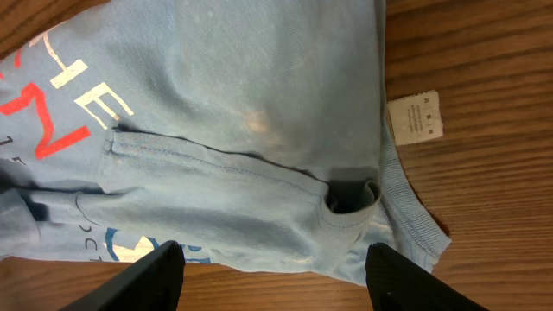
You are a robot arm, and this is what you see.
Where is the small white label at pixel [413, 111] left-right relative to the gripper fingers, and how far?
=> Best guess: 70 millimeters to the right.
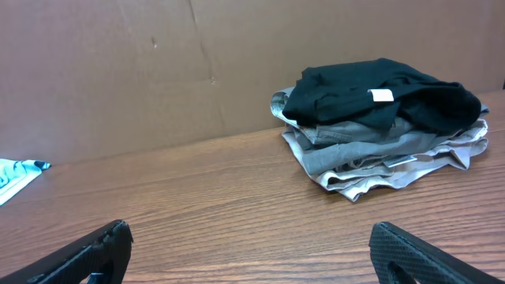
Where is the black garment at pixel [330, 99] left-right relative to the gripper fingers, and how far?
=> Best guess: 113 millimeters to the right.
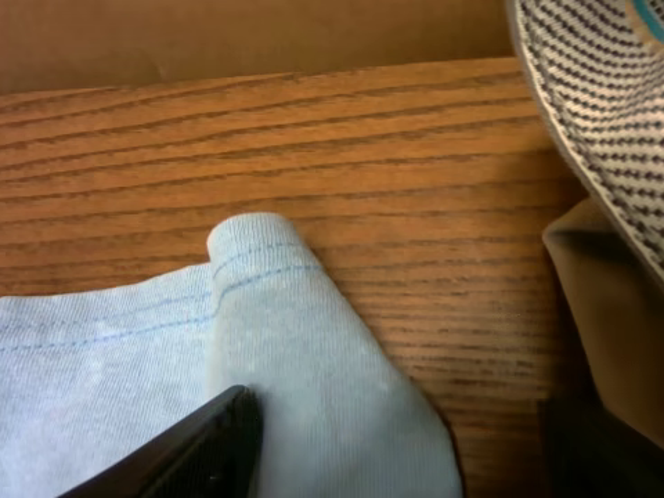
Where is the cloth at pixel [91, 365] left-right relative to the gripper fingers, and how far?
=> Best guess: 83 millimeters to the left.
